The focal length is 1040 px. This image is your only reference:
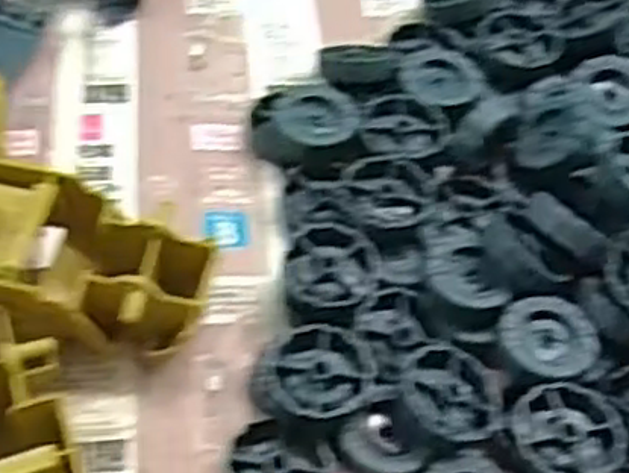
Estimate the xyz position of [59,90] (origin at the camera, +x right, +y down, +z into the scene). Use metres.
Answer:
(-0.125, -0.072, 0.504)

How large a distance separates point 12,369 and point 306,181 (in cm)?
16.6

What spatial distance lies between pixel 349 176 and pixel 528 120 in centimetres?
9.0

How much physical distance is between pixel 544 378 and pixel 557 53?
0.184 metres

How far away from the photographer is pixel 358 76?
19.96 inches

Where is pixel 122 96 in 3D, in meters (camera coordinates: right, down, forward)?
(-0.095, -0.069, 0.507)

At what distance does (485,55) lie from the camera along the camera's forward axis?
0.519 metres

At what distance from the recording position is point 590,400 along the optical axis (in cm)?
40.4

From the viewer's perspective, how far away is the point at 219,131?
0.499m

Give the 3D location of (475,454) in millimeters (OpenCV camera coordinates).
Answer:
(63, 85, 409)

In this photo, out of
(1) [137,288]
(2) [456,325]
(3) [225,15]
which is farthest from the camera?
(3) [225,15]

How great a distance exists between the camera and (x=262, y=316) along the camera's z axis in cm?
43.8

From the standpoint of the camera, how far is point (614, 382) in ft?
1.362

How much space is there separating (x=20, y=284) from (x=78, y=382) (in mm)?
53

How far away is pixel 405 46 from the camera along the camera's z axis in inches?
20.55

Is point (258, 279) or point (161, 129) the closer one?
point (258, 279)

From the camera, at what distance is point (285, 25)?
0.550m

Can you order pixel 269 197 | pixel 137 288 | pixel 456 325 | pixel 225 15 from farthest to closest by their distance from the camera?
pixel 225 15, pixel 269 197, pixel 456 325, pixel 137 288

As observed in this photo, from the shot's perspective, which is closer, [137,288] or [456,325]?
[137,288]

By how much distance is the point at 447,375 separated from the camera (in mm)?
406

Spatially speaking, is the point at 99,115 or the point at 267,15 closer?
the point at 99,115

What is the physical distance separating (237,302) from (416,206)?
89 millimetres

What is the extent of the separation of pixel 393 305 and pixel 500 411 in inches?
2.38
